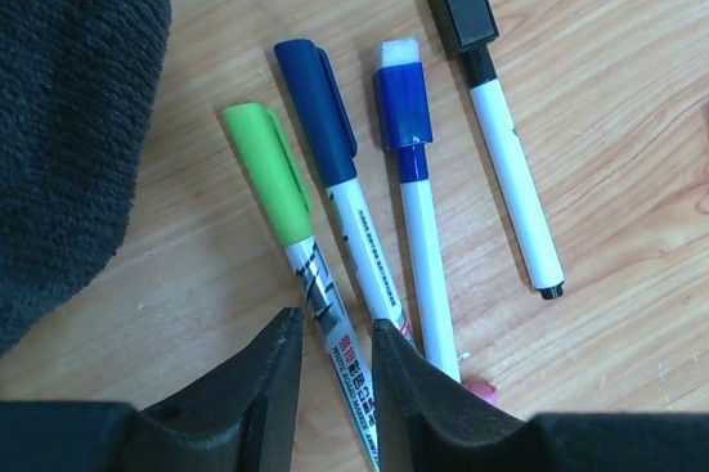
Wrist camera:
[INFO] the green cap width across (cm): 1.4
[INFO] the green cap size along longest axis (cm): 4.1
